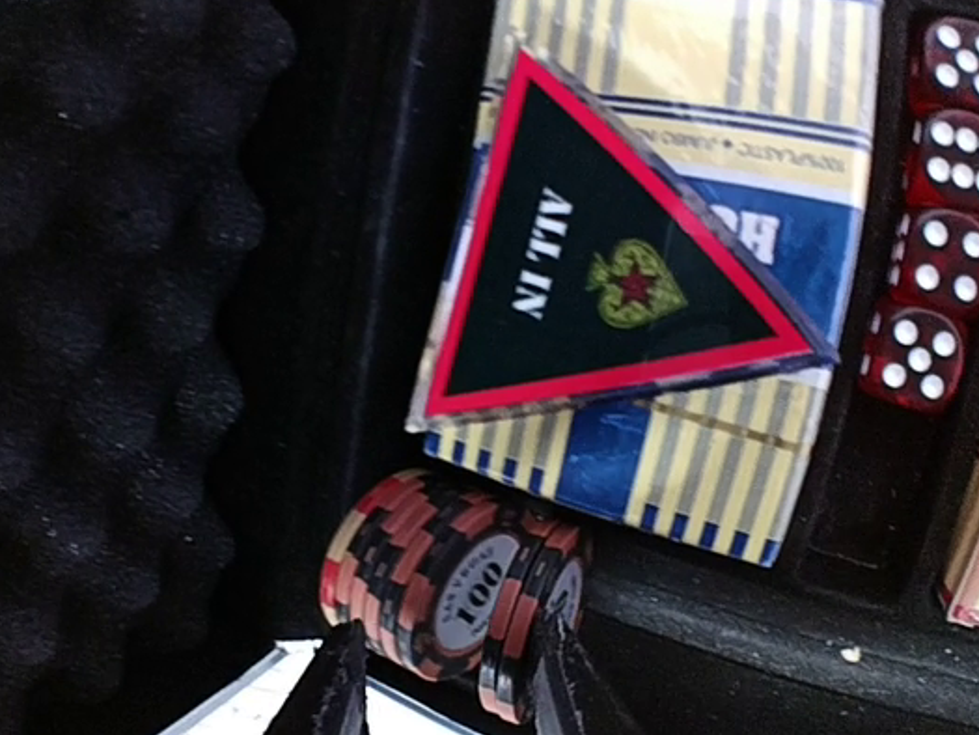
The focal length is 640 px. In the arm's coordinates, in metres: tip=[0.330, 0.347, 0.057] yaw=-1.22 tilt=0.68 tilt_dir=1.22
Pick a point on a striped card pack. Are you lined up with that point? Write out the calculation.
Striped card pack: at (741, 75)
Going straight down, the gripper lands at: (476, 624)
Error right in the picture ≈ 0.043 m
Error up in the picture ≈ 0.090 m
Picture right, in the arm's axes = (cos(yaw), sin(yaw)) = (cos(-1.22), sin(-1.22)) = (0.344, -0.939)
Picture up, in the arm's axes = (-sin(yaw), cos(yaw)) = (0.939, 0.344)
Move = error right × picture right + error up × picture up = 0.043 × (0.344, -0.939) + 0.090 × (0.939, 0.344) = (0.099, -0.009) m
Goal = tip + move = (0.330, 0.347) + (0.099, -0.009) = (0.429, 0.338) m
Distance to move = √(0.099² + (-0.009)²) = 0.099 m
Lined up (within 0.02 m)? 0.099 ≥ 0.02, so no
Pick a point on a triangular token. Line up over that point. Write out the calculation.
Triangular token: at (605, 284)
Going straight down, the gripper lands at: (476, 624)
Error right in the picture ≈ 0.022 m
Error up in the picture ≈ 0.058 m
Picture right, in the arm's axes = (cos(yaw), sin(yaw)) = (cos(-1.22), sin(-1.22)) = (0.344, -0.939)
Picture up, in the arm's axes = (-sin(yaw), cos(yaw)) = (0.939, 0.344)
Move = error right × picture right + error up × picture up = 0.022 × (0.344, -0.939) + 0.058 × (0.939, 0.344) = (0.062, -0.001) m
Goal = tip + move = (0.330, 0.347) + (0.062, -0.001) = (0.392, 0.346) m
Distance to move = √(0.062² + (-0.001)²) = 0.062 m
Already lined up (within 0.02 m)? 0.062 ≥ 0.02, so no
